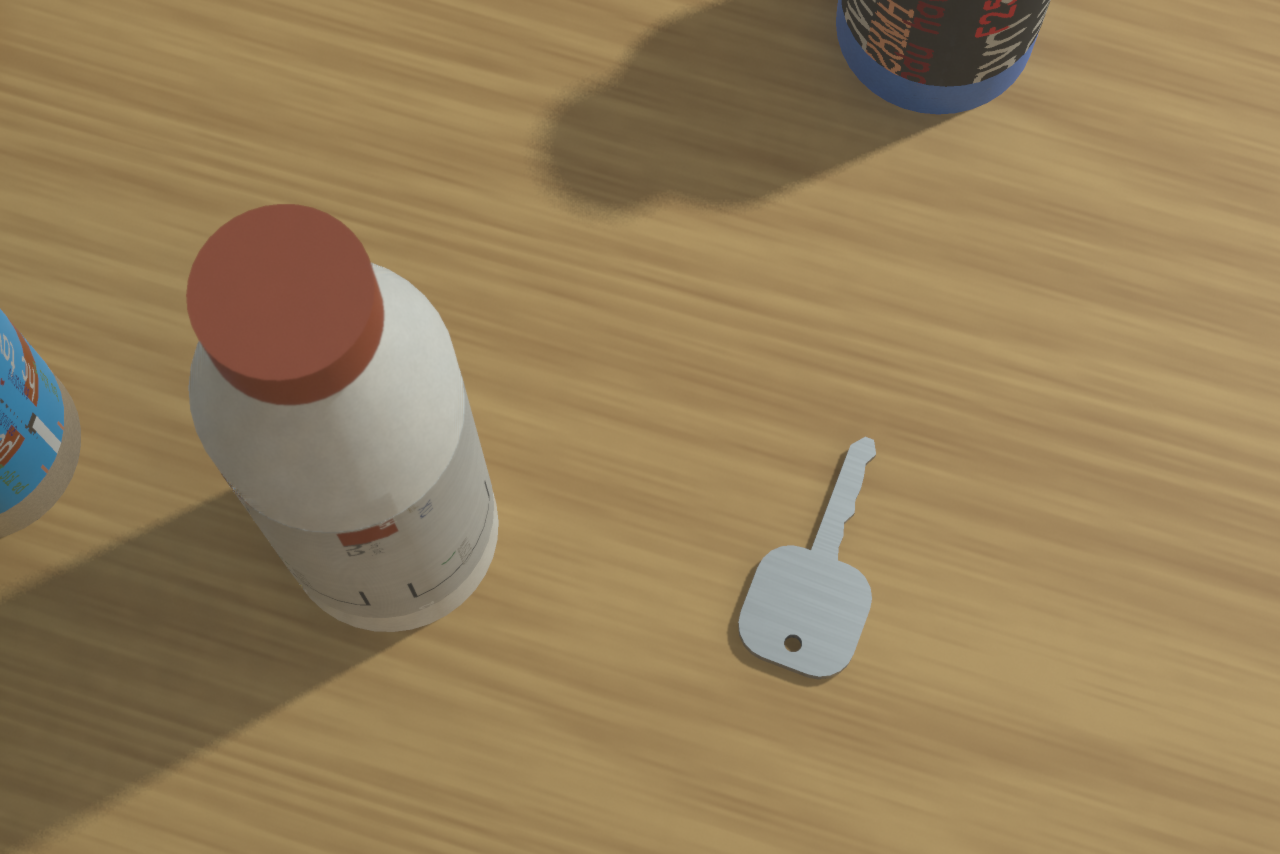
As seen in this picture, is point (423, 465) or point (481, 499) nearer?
point (423, 465)

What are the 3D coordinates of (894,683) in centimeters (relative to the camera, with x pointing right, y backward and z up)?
(5.6, -47.4, -5.6)

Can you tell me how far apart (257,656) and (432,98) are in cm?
14.0

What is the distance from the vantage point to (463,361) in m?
0.497

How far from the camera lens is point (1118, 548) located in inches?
19.00

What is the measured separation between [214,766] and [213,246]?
164mm

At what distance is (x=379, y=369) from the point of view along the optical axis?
0.360 metres

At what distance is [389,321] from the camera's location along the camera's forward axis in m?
0.363

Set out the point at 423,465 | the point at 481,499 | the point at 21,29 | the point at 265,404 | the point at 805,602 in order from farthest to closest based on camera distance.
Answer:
1. the point at 21,29
2. the point at 805,602
3. the point at 481,499
4. the point at 423,465
5. the point at 265,404

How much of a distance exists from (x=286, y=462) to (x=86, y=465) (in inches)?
5.46

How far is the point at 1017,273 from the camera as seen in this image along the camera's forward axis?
1.648 ft

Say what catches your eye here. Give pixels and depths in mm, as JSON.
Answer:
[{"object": "key", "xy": [812, 590], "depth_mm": 477}]

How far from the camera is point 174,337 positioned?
499mm

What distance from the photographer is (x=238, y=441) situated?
36.9cm

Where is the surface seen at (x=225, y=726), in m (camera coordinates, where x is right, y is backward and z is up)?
(-0.091, -0.472, -0.066)

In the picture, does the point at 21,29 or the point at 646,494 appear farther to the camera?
the point at 21,29

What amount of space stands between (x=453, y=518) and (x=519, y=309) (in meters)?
0.090

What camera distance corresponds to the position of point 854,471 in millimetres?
485
